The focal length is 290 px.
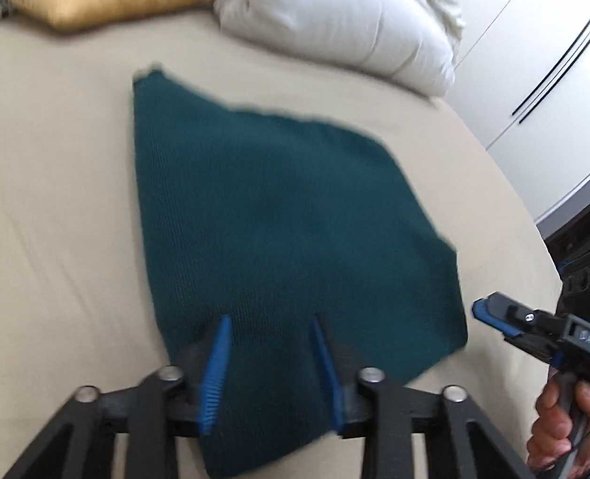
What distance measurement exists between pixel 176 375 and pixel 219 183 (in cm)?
12.6

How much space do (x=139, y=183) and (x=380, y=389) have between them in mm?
172

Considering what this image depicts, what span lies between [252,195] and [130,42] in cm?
30.7

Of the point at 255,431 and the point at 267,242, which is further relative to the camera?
the point at 267,242

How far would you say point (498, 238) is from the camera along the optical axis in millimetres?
441

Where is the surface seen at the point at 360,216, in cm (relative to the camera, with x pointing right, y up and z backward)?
(5.0, 1.7, -21.5)

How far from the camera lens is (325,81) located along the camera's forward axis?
0.407 meters

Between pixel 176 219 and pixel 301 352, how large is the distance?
102mm

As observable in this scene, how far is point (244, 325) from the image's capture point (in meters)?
0.140

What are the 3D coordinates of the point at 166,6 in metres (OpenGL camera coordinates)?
(-0.210, 0.410, -0.338)

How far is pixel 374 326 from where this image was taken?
0.578 ft

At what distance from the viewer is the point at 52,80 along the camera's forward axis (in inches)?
7.01

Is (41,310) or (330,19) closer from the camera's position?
(41,310)

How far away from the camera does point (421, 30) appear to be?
426 mm

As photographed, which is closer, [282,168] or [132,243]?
[132,243]

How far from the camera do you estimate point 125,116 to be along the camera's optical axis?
0.196 metres

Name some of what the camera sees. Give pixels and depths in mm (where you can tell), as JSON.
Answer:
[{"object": "bunched white duvet", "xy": [327, 13], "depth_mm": 348}, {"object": "beige bed sheet", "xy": [8, 200]}, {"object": "dark teal knitted garment", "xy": [267, 200], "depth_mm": 180}]

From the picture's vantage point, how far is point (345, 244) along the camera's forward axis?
0.194 m
